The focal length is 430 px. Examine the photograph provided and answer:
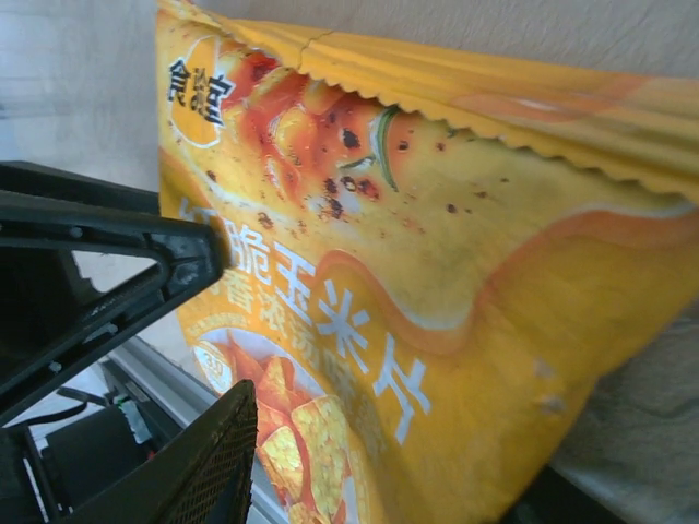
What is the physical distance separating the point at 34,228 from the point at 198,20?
2.50 inches

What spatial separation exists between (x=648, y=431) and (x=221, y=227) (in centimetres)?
9.7

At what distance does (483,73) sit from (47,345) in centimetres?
12.6

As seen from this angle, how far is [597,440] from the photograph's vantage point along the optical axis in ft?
0.239

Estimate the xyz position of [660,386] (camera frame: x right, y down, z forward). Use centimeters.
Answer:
(4.6, 1.9, 6.3)

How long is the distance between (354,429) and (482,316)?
0.046 m

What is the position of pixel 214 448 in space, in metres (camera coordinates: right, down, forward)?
(-0.022, 0.031, 0.070)

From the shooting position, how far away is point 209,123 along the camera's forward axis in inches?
3.83

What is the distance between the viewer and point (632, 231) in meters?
0.050

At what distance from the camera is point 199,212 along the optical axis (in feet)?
0.376

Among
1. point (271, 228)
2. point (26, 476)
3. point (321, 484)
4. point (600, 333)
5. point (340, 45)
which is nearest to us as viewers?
point (600, 333)

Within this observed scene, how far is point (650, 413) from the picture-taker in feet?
0.214

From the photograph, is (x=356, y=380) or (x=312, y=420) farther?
(x=312, y=420)

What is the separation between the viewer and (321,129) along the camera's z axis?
7.5cm

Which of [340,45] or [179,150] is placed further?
[179,150]

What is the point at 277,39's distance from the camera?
81 millimetres

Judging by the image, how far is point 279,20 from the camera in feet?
0.333

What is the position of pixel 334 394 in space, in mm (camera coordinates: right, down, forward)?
(-3, 31, 99)

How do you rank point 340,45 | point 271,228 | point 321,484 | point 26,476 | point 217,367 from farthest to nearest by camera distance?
point 26,476 > point 217,367 > point 321,484 > point 271,228 > point 340,45

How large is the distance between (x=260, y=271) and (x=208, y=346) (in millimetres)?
55

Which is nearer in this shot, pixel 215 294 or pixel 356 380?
pixel 356 380

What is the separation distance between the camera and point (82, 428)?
30.8 centimetres
